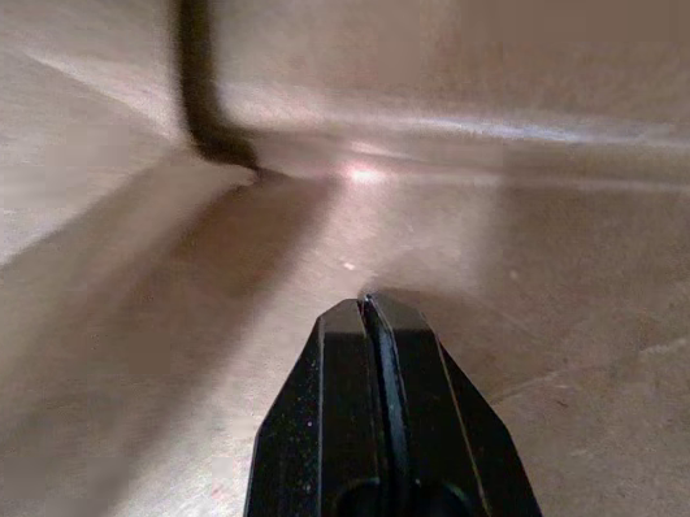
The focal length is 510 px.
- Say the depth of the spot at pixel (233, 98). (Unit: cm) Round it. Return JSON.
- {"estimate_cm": 9}
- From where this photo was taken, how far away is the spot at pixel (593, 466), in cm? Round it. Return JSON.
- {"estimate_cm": 9}
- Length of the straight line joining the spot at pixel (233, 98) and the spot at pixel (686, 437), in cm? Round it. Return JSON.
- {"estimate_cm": 10}
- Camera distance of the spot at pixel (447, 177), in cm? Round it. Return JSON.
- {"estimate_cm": 10}
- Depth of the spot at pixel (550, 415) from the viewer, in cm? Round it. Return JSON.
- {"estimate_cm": 9}
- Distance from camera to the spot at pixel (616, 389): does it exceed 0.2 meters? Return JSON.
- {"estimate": false}
